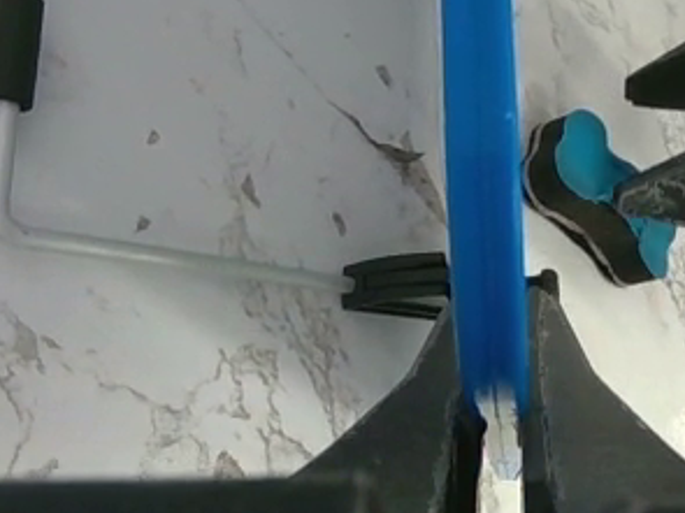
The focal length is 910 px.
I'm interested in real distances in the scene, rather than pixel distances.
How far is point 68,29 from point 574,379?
175 millimetres

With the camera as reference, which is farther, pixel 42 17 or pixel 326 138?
pixel 326 138

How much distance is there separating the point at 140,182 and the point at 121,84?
0.026 meters

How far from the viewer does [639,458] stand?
84 millimetres

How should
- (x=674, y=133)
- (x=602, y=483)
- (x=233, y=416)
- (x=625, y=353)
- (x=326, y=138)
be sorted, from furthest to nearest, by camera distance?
(x=674, y=133)
(x=625, y=353)
(x=326, y=138)
(x=233, y=416)
(x=602, y=483)

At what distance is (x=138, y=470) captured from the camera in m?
0.224

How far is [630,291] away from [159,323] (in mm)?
200

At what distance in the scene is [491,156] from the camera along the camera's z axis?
80mm

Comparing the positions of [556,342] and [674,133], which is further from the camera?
[674,133]

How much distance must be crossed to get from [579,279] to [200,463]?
0.165m

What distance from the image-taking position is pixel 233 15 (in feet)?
0.879

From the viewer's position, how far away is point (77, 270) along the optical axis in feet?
0.742

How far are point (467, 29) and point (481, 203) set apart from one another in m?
0.016

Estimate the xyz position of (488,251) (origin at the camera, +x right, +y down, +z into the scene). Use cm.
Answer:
(1.3, 0.0, 8.1)

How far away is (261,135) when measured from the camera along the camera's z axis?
265 millimetres

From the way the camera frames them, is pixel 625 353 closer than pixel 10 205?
No

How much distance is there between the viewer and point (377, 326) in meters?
0.275

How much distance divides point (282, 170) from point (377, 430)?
17.8 cm

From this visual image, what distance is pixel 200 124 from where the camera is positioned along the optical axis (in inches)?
9.99

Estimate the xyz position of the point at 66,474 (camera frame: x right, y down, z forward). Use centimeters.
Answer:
(-5.9, 4.7, 21.5)

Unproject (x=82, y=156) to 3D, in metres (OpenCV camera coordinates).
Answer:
(-0.061, -0.024, 0.232)

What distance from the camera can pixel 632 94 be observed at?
1.164ft

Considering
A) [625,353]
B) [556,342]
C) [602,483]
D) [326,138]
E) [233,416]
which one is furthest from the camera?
[625,353]
